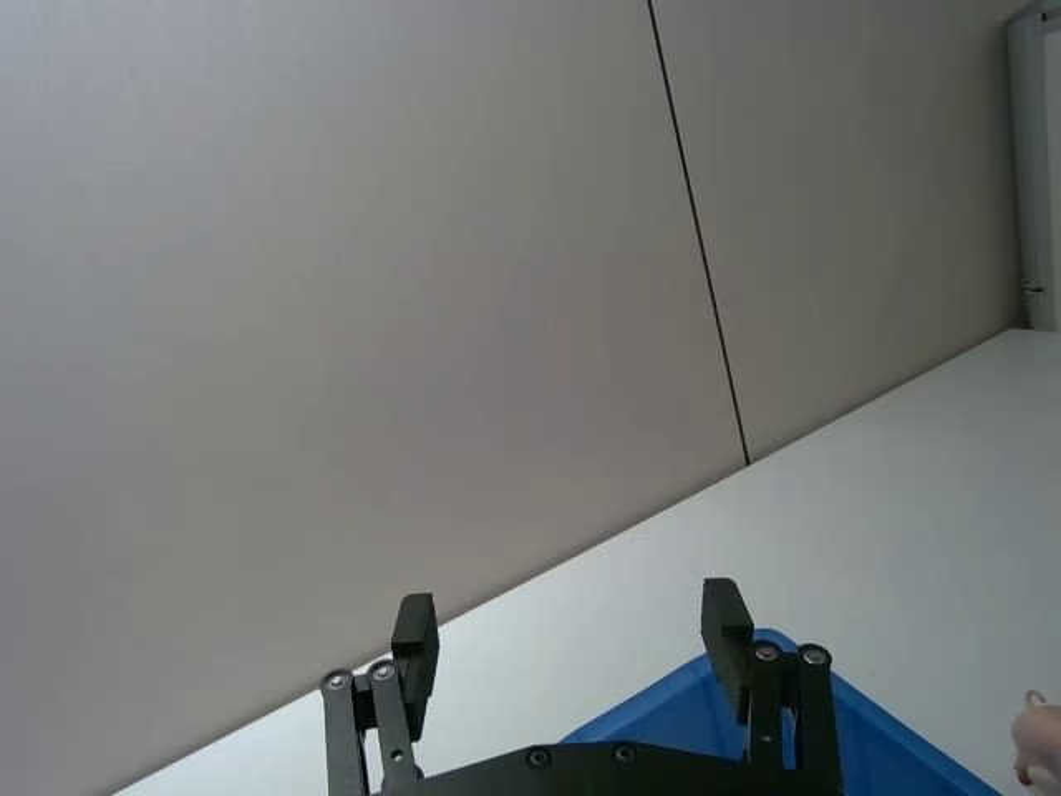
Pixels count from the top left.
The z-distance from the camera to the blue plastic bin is 34.8 cm.
